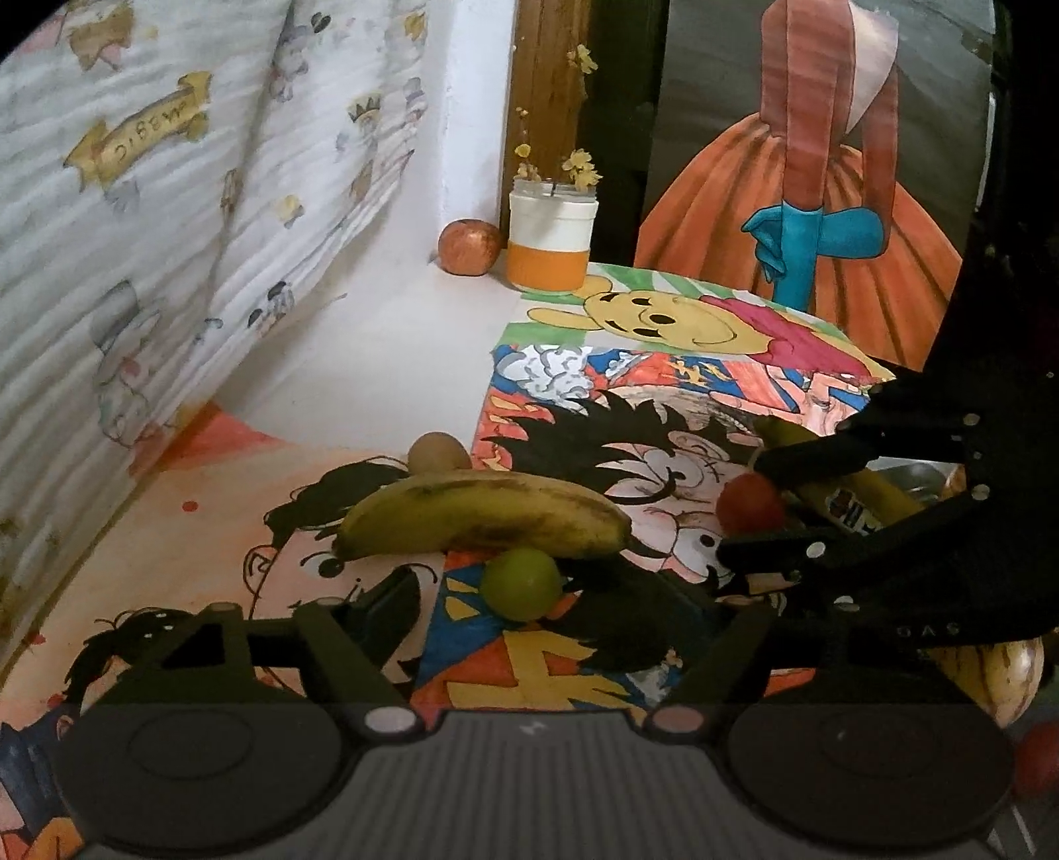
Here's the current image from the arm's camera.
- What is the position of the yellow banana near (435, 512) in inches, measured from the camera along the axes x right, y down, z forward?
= -1.3, 0.7, 6.7
